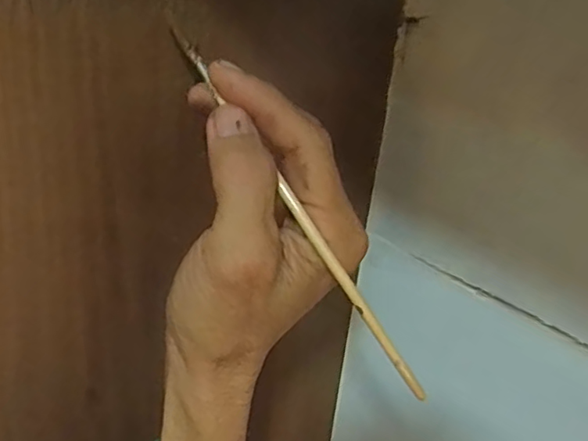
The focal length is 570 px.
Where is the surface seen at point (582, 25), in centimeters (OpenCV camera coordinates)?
(12.3, -8.4, 24.4)

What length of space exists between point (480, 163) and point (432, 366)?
0.418 feet

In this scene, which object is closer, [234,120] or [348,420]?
[234,120]

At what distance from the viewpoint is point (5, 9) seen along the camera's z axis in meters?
0.198

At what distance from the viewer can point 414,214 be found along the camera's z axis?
32.6cm

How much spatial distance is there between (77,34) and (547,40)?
0.653 feet

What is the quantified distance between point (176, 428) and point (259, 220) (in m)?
0.105

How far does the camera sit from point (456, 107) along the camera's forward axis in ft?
0.956

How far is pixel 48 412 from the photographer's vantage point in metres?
0.270

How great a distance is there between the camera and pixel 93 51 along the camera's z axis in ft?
0.726

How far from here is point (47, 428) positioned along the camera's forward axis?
0.273 metres

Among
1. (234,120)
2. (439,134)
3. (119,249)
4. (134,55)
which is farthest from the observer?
(439,134)

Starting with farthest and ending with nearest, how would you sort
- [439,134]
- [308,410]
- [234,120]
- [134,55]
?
[308,410], [439,134], [134,55], [234,120]

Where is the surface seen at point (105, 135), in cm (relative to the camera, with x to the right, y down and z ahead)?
(-7.9, -3.5, 23.8)

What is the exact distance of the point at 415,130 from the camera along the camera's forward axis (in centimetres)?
31.3

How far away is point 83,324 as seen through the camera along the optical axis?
10.43 inches

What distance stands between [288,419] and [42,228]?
0.216 meters

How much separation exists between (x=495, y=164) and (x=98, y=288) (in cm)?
20.0

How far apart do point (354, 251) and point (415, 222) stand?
4.54 inches

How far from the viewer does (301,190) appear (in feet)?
0.706

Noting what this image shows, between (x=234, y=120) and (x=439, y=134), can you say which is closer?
(x=234, y=120)

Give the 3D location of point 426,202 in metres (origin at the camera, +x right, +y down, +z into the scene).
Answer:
(0.074, -0.010, 0.317)

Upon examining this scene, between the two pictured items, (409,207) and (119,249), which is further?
(409,207)
